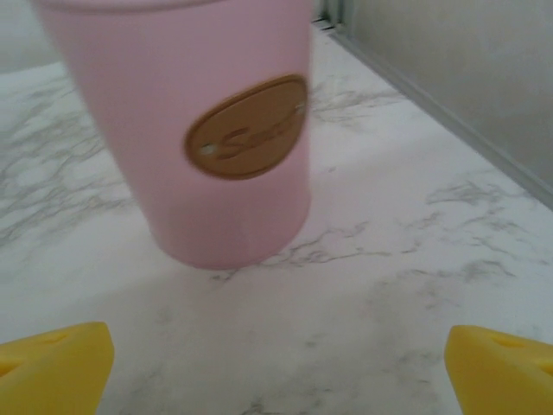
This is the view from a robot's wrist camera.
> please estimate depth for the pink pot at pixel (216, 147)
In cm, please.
12.7
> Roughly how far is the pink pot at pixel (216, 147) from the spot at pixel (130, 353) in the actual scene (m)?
0.111
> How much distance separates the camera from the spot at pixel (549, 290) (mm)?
171
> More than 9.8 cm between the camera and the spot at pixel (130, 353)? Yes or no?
yes
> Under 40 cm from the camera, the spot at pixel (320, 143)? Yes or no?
yes
